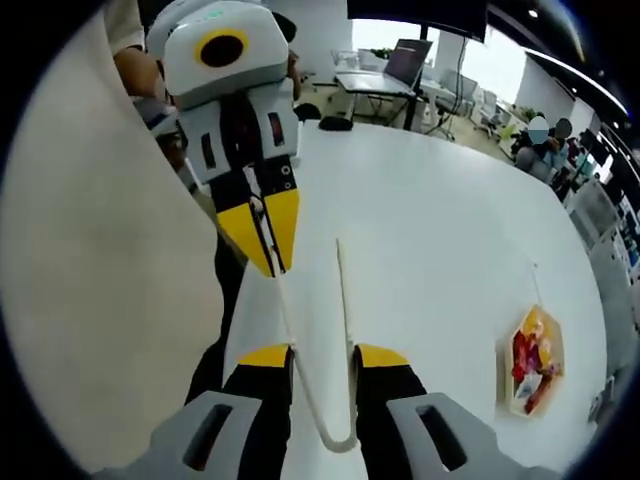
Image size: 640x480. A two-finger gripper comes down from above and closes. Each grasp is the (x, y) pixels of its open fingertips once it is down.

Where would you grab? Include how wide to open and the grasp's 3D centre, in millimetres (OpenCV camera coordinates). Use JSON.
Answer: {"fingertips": [[301, 363], [320, 431]], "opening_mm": 90, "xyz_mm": [-14, 174, 197]}

